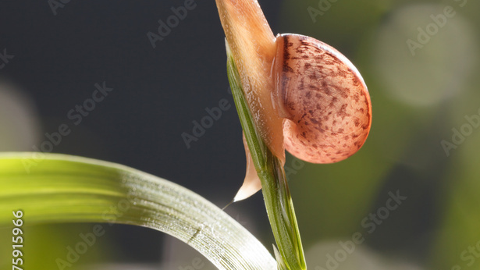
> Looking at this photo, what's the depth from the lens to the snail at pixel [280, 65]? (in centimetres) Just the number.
9
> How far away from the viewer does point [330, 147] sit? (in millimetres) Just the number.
89
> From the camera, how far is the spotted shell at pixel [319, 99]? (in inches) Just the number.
3
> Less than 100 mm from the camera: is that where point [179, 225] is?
Yep
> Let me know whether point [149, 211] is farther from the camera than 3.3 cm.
Yep
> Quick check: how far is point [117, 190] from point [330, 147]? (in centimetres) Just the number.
2
